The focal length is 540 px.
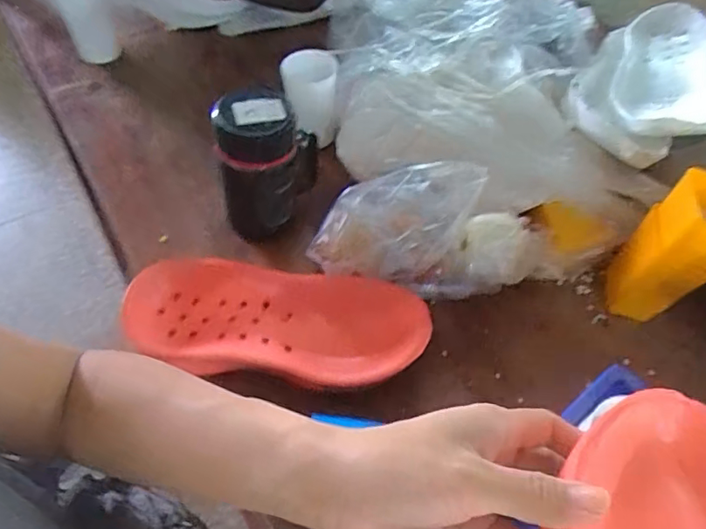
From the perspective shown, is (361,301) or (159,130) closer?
(361,301)

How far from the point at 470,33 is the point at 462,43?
0.022 metres

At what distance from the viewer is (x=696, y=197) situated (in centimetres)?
51.9

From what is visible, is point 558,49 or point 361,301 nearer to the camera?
point 361,301

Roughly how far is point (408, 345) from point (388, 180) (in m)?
0.170

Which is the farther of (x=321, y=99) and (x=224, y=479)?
(x=321, y=99)

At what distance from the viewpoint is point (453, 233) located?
550 mm

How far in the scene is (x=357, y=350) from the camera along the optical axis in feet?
1.647

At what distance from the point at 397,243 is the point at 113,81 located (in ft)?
1.782

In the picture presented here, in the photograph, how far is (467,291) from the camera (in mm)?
545

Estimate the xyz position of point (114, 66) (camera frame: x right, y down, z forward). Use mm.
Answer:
(-365, -304, 827)

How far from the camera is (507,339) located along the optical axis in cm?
54.9

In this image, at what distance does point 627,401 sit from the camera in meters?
0.260

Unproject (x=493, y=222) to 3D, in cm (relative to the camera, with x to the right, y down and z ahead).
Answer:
(14.1, -4.3, 54.3)

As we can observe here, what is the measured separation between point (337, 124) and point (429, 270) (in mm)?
238

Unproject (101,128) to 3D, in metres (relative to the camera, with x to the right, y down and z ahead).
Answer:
(-0.340, -0.184, 0.729)

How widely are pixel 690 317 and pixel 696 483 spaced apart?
41.6 centimetres

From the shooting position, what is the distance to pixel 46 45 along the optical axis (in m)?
0.829

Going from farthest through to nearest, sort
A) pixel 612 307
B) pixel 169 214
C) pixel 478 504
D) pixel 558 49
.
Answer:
pixel 558 49 > pixel 169 214 > pixel 612 307 > pixel 478 504

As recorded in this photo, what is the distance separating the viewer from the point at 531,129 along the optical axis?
1.883 feet

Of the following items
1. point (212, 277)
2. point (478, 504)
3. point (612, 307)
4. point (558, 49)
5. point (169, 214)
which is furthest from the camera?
point (558, 49)

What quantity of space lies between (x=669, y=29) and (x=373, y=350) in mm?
587

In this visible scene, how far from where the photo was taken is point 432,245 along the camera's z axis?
54.5 cm
